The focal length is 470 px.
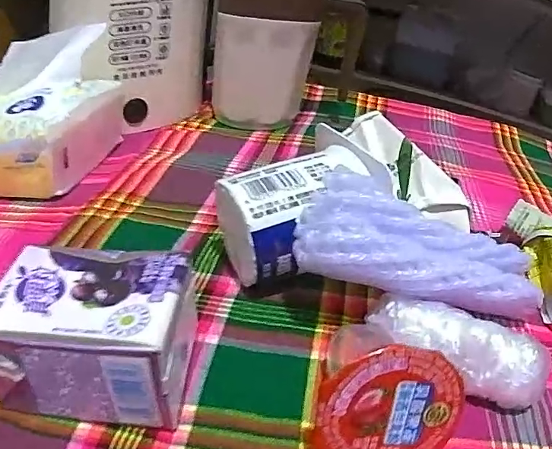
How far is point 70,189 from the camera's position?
0.916 ft

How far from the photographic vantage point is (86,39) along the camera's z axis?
0.291 metres

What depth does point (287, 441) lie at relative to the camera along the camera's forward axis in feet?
0.456

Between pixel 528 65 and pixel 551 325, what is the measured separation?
1225 mm

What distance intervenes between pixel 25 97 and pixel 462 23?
1188mm

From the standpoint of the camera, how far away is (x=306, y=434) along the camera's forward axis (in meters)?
0.141

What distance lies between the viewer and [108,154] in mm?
327

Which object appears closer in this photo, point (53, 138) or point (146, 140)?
point (53, 138)

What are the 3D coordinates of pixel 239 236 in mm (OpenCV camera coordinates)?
(-15, 5, 191)

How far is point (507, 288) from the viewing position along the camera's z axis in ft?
0.592

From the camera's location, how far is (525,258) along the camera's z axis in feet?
0.642

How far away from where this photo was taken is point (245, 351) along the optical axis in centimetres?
17.3

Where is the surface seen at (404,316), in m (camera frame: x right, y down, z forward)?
(0.048, 0.034, 0.170)

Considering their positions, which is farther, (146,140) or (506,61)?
(506,61)

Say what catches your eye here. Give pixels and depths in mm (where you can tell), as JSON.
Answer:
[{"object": "clear plastic wad", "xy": [461, 339]}, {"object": "tissue pack", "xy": [16, 137], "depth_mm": 246}, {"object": "cream appliance", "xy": [131, 21], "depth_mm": 325}, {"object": "lilac foam sleeve", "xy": [411, 254], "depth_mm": 170}, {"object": "purple carton", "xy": [86, 335], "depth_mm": 127}, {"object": "red round lid", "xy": [385, 411], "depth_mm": 121}]

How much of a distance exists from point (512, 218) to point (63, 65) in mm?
306

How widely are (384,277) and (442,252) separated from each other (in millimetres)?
29
